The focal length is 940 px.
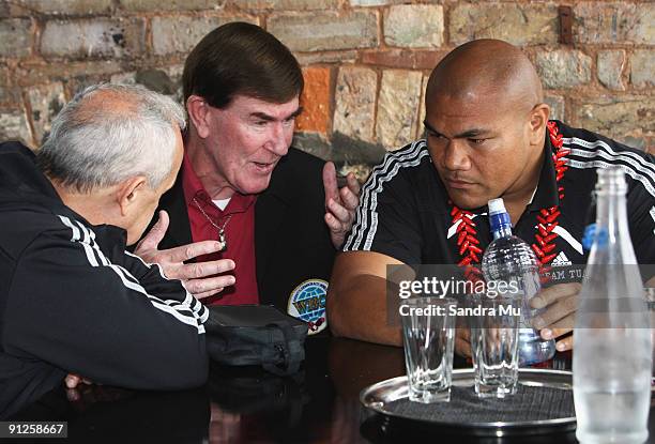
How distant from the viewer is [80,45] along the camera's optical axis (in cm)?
385

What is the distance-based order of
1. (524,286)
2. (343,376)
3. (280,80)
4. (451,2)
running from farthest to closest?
1. (451,2)
2. (280,80)
3. (524,286)
4. (343,376)

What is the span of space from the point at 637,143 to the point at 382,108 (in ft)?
3.33

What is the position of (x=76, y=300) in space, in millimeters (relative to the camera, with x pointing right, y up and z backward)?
(-434, -135, -1630)

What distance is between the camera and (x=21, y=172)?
1809 millimetres

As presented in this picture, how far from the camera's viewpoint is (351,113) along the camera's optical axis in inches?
148

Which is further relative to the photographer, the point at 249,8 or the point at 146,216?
the point at 249,8

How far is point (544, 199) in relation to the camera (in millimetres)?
2535

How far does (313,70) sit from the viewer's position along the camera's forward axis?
3748 millimetres

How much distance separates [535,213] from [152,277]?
1138 mm

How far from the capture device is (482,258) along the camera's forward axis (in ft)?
8.44

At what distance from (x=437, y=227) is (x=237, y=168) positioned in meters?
0.70

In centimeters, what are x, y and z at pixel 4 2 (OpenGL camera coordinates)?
(-132, 89, -385)

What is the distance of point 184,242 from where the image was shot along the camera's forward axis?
288cm

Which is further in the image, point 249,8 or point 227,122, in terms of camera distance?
point 249,8

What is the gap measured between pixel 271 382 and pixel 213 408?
0.19 metres

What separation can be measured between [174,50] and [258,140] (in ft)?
3.52

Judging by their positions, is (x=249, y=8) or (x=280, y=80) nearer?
(x=280, y=80)

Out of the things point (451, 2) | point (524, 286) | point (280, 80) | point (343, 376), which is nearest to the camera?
point (343, 376)

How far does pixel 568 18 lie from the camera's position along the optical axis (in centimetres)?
363

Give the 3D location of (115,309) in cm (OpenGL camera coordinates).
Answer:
(-37, -15, -165)

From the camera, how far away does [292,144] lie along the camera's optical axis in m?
3.79

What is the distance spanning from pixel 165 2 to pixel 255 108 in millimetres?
1144
